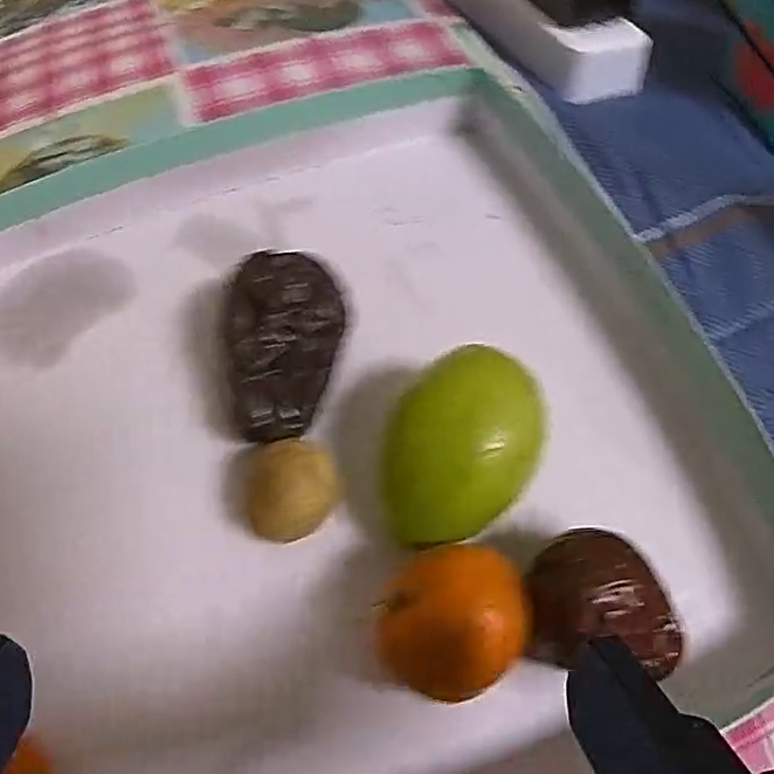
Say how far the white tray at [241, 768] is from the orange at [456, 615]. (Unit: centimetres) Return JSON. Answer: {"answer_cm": 6.6}
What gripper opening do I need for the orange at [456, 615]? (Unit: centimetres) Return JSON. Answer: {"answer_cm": 3.2}
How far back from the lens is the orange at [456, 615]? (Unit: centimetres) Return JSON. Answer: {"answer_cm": 14.2}
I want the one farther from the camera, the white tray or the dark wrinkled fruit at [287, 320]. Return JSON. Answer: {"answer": "dark wrinkled fruit"}
